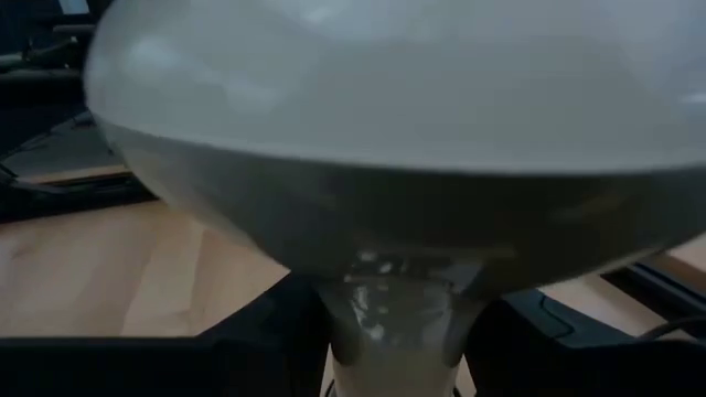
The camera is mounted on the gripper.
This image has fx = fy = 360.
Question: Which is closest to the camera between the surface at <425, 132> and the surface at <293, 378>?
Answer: The surface at <425, 132>

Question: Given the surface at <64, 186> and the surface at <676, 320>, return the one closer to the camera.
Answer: The surface at <676, 320>

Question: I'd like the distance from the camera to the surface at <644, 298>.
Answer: 241 millimetres

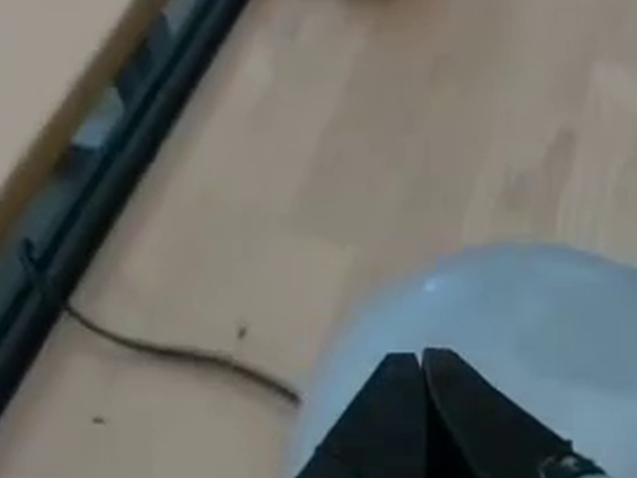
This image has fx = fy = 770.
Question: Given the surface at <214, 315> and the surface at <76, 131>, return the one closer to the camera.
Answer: The surface at <214, 315>

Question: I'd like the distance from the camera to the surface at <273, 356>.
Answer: 354 millimetres

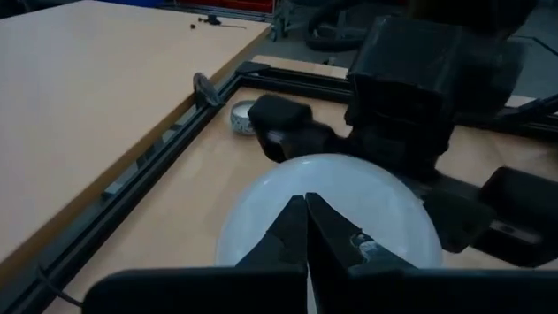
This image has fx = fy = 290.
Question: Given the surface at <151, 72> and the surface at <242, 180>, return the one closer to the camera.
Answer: The surface at <242, 180>

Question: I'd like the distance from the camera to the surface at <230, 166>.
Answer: 418 millimetres

